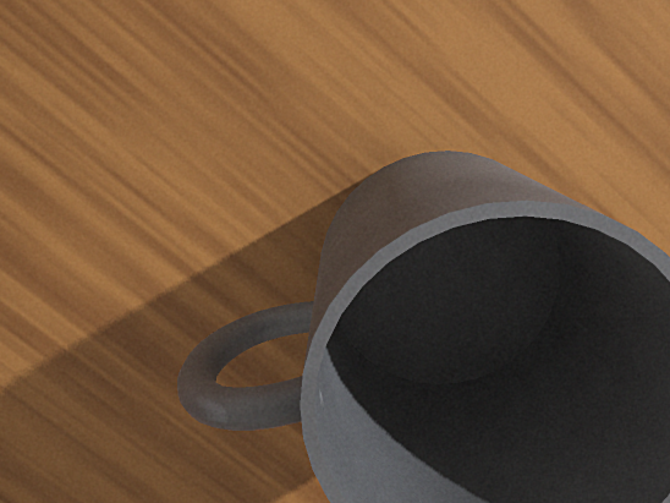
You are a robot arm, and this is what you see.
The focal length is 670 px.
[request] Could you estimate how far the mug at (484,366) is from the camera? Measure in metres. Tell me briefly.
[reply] The depth at the mug at (484,366) is 0.236 meters.
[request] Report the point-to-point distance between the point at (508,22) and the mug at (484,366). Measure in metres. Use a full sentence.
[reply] The estimated distance from the mug at (484,366) to the point at (508,22) is 0.116 meters.
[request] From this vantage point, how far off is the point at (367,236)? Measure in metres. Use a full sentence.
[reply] Measured from the camera, the point at (367,236) is 0.146 meters away.
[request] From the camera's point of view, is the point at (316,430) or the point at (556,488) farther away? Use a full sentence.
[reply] Measured from the camera, the farther of the point at (556,488) and the point at (316,430) is the point at (556,488).
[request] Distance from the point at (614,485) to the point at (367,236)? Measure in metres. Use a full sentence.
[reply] Measured point to point, the point at (367,236) and the point at (614,485) are 0.082 meters apart.
